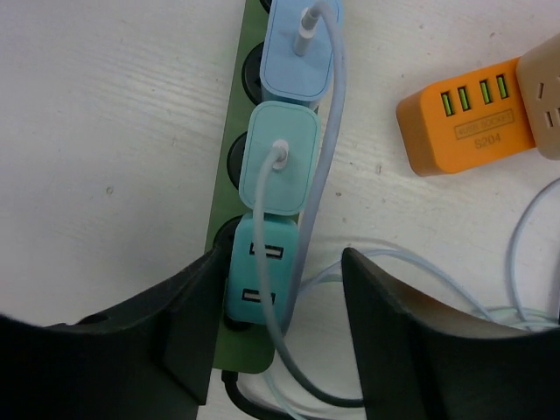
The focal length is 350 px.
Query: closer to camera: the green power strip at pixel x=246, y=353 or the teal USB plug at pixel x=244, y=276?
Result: teal USB plug
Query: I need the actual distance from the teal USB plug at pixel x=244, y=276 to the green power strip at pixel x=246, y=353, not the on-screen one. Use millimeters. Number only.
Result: 69
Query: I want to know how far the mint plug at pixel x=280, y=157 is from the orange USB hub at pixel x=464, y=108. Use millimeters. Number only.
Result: 116
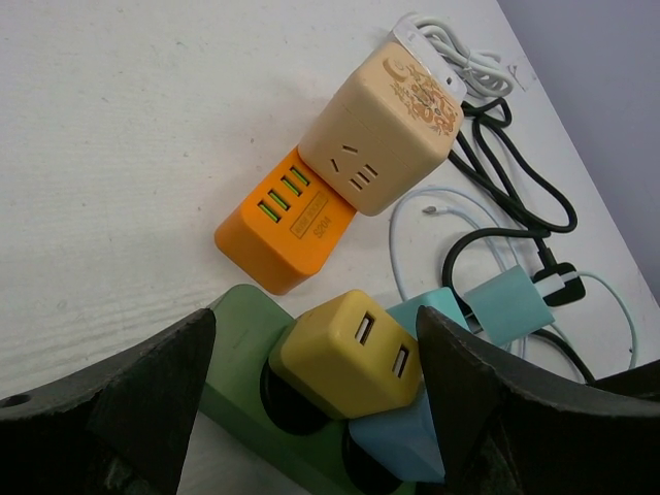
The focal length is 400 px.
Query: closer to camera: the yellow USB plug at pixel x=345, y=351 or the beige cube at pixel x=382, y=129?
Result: yellow USB plug
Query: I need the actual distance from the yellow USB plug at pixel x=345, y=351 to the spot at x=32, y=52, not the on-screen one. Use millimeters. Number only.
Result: 196
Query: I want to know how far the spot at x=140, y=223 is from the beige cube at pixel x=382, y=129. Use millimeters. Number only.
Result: 117
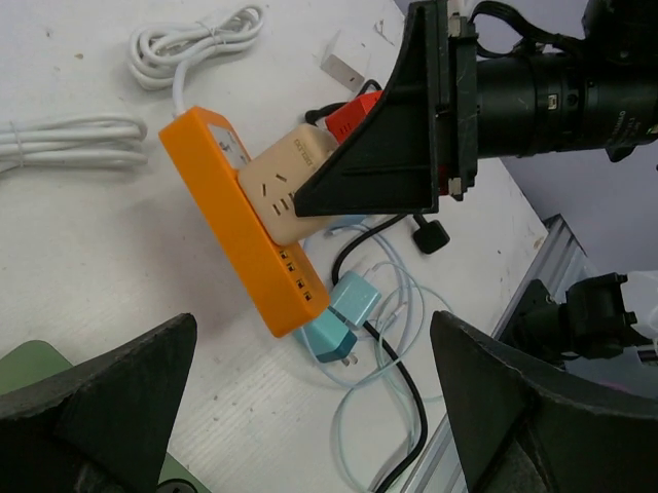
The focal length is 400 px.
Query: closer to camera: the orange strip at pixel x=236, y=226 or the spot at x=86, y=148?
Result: orange strip at pixel x=236, y=226
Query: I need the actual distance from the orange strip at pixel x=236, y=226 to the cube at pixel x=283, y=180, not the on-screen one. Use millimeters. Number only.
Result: 42
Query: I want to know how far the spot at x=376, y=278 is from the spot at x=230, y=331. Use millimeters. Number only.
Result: 179
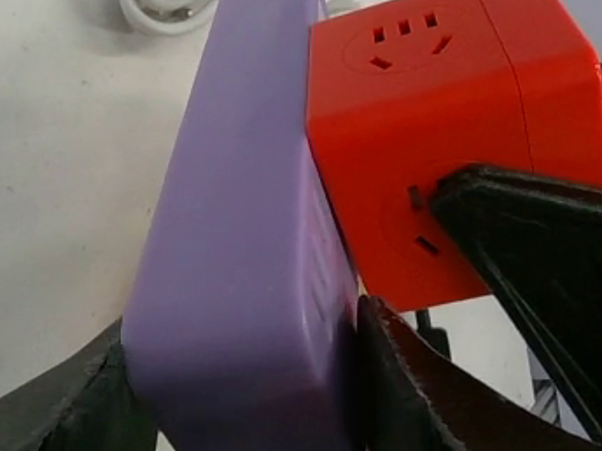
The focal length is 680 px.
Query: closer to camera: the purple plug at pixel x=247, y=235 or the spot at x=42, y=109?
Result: purple plug at pixel x=247, y=235
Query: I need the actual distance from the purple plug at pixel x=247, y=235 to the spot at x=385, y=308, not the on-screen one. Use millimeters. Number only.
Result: 34
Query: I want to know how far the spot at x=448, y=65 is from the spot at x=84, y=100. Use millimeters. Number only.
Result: 224
